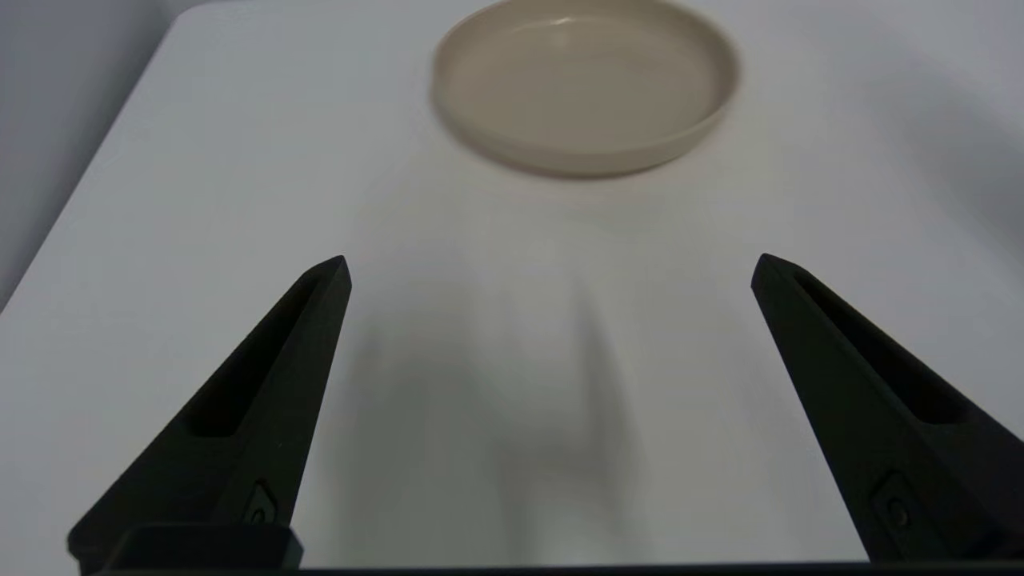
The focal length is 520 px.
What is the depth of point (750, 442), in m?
0.219
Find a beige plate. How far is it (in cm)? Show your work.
Pixel: (585, 85)
Edge pixels: (434, 88), (736, 88)
Span in the image = 736 − 434 = 302 px
Physical span ≈ 20.5 cm
Distance from the camera = focal length × physical span / span in the image = 520 × 20.5 / 302 = 35.3 cm
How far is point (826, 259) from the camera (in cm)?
27.9
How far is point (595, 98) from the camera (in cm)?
37.6
